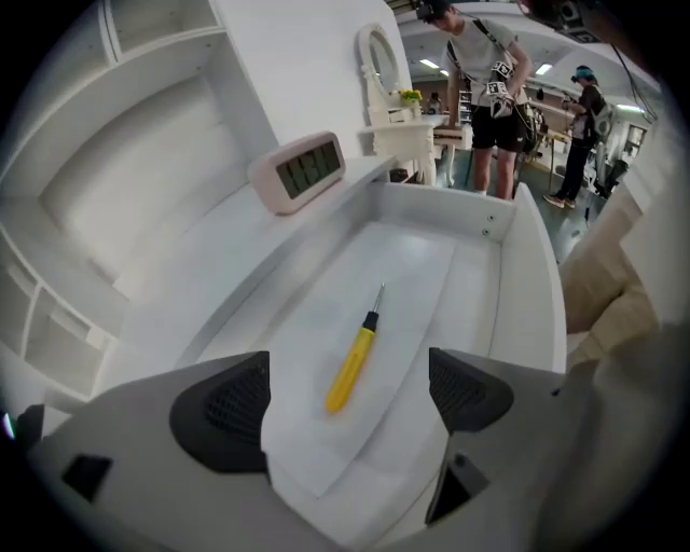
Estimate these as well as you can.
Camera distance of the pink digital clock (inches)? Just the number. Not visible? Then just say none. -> 6.9
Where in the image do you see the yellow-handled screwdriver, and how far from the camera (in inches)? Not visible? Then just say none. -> (x=352, y=368), 6.3 inches
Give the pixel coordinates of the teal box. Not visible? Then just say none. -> none
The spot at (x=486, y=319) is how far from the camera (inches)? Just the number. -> 6.5
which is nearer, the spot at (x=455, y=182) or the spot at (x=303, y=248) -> spot at (x=303, y=248)
